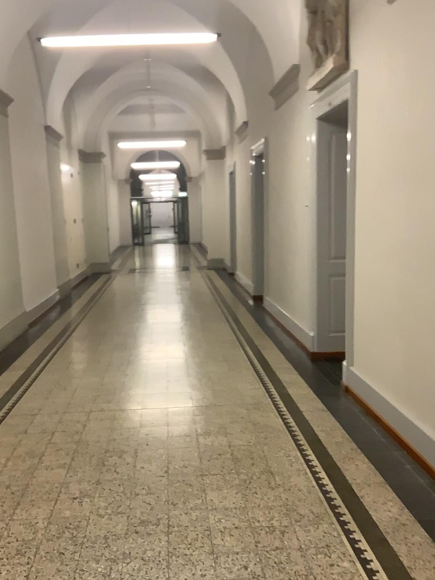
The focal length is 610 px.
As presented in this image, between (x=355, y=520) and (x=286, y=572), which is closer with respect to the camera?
(x=286, y=572)

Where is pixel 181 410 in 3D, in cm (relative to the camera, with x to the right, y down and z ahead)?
(-27, 91, 457)

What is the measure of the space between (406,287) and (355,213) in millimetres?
875

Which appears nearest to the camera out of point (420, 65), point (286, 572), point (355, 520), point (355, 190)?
point (286, 572)

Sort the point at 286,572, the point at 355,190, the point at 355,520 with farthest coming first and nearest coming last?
the point at 355,190 → the point at 355,520 → the point at 286,572

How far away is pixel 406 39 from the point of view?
3630 millimetres

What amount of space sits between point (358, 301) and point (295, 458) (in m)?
1.47

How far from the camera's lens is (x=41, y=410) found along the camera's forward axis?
15.0ft

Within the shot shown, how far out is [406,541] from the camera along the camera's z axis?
109 inches

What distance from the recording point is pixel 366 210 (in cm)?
441

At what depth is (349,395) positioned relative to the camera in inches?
189

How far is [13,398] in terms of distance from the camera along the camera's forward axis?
483cm

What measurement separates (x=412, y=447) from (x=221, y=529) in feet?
4.83

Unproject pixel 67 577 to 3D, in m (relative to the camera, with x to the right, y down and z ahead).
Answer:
(-0.63, 1.21, 2.50)

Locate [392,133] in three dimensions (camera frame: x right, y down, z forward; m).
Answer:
(1.11, -1.00, 3.94)

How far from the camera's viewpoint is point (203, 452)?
3785 millimetres

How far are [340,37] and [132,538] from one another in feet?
12.9

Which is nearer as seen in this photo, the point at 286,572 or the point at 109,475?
the point at 286,572

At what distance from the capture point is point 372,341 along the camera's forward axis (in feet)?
14.8

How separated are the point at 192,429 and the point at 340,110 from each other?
2700mm

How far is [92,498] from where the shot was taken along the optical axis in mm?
3200

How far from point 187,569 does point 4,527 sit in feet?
3.24

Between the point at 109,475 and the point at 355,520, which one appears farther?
the point at 109,475
